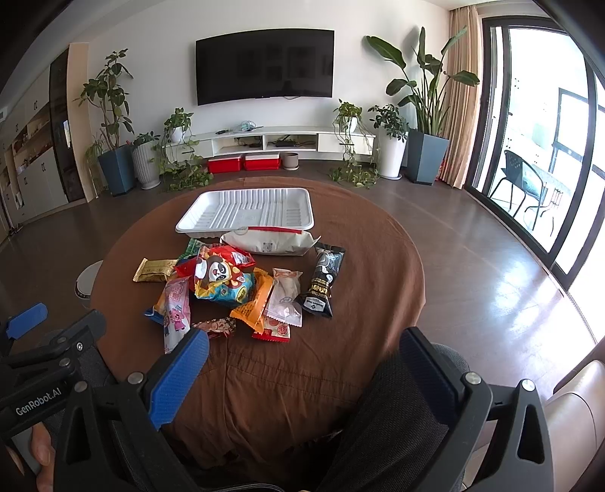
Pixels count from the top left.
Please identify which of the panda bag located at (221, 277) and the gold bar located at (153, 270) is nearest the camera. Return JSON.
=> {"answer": "panda bag"}
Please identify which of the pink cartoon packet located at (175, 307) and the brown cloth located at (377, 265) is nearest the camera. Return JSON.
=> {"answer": "pink cartoon packet"}
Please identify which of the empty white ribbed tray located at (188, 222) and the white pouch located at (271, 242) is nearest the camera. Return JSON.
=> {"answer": "white pouch"}
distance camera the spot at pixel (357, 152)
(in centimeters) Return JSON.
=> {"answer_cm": 197.3}
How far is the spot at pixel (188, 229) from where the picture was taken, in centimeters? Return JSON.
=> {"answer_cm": 39.6}
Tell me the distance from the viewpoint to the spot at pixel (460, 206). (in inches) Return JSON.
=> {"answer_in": 70.9}
